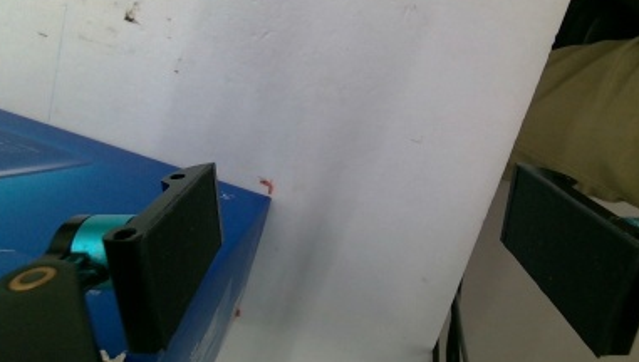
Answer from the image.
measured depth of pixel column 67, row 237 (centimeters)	8
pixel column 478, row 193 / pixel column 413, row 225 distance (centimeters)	5
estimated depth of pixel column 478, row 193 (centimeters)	24
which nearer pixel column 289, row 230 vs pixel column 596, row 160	pixel column 289, row 230
